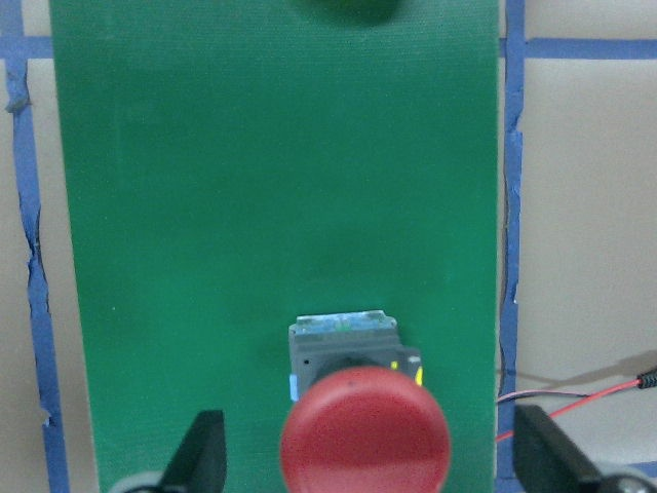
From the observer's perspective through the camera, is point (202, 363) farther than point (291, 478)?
Yes

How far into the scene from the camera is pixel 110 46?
0.509ft

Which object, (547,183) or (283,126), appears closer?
(283,126)

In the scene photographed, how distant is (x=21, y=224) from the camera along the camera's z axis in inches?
9.01

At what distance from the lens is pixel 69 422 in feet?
0.795

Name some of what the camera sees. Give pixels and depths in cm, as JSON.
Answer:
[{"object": "red cap", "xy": [365, 430], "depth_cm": 14.5}]

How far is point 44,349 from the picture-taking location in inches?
9.32

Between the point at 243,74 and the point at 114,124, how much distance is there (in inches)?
1.81

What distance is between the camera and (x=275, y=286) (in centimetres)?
17.0

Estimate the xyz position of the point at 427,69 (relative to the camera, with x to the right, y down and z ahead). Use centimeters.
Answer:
(3.4, -6.2, 16.6)

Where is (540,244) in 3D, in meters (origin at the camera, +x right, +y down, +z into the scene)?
(0.110, -0.001, 0.252)

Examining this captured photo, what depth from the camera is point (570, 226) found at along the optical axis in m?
0.252

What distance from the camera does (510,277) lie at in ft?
0.828

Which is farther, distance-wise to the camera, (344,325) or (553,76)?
(553,76)

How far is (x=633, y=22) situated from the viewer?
0.792ft

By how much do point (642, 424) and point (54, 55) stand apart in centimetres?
33.3

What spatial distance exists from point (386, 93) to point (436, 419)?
0.360 feet

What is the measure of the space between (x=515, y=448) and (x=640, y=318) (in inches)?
6.50
